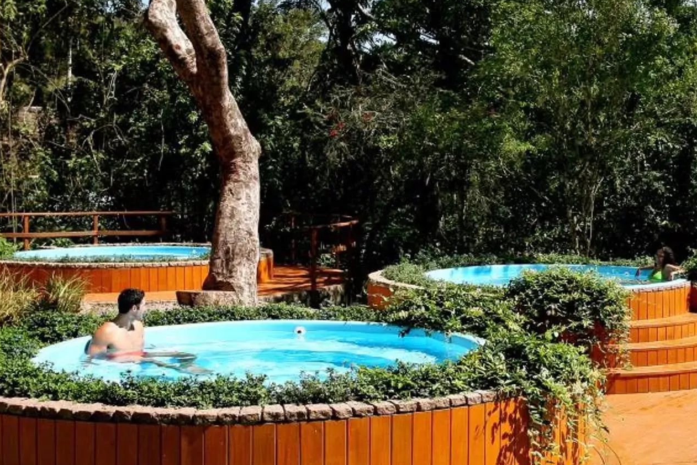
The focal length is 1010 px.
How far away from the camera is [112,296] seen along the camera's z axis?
13.9 m

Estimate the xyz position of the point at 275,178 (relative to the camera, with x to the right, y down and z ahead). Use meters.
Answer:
(-1.31, -1.02, 19.31)

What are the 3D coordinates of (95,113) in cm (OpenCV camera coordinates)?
(-489, -236, 2081)

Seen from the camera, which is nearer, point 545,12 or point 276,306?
point 276,306

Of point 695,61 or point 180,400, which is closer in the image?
point 180,400

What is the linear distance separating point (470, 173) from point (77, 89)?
28.8ft

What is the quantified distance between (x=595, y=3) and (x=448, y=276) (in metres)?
4.52

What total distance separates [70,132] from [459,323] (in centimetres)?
1423

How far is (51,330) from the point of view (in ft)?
27.5

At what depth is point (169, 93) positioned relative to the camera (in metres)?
20.1

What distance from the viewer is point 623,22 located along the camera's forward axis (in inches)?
540

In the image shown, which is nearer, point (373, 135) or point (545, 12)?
point (545, 12)

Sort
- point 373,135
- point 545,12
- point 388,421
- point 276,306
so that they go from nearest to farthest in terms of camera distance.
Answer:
point 388,421 → point 276,306 → point 545,12 → point 373,135

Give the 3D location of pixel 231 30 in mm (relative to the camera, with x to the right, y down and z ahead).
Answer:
(-2245, -3993, 20367)

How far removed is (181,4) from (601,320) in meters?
5.60

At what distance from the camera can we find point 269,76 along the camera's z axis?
20.3 metres

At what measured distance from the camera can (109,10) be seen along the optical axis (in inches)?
834

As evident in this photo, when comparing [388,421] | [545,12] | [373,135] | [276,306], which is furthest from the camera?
[373,135]

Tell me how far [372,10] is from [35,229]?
25.3 feet

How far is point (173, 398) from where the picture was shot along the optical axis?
550cm

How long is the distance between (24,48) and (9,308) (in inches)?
475

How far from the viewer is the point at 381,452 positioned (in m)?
5.28

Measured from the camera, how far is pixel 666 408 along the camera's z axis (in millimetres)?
9206
